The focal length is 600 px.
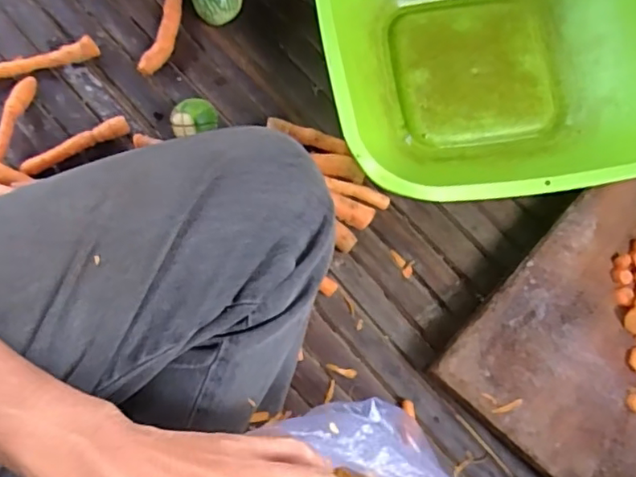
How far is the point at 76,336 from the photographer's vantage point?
1.098ft

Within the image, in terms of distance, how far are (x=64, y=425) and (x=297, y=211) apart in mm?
185

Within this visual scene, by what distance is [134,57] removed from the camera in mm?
556

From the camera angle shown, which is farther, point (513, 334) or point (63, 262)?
point (513, 334)

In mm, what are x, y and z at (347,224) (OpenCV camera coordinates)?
(24, -11, 513)

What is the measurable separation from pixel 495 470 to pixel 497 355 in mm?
96

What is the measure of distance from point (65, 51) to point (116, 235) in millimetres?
277

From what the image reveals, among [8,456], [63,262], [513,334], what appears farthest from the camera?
[513,334]

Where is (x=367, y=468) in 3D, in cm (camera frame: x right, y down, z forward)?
(2.7, 12.8, 33.1)

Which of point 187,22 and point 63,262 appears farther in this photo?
point 187,22

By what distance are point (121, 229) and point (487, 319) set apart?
0.29m

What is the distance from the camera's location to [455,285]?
1.714 feet

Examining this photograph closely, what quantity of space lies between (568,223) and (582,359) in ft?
0.36

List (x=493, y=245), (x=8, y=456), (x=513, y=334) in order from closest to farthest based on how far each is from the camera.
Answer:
(x=8, y=456) → (x=513, y=334) → (x=493, y=245)

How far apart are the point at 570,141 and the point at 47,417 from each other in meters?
0.47

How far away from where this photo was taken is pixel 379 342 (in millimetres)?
504

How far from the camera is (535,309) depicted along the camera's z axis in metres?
0.49

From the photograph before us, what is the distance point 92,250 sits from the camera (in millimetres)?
347

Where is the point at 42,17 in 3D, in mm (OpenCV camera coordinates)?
(-262, -209, 558)

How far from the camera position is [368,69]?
556mm

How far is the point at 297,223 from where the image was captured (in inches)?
15.06

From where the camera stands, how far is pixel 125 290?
13.40 inches

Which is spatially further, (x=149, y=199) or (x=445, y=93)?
(x=445, y=93)
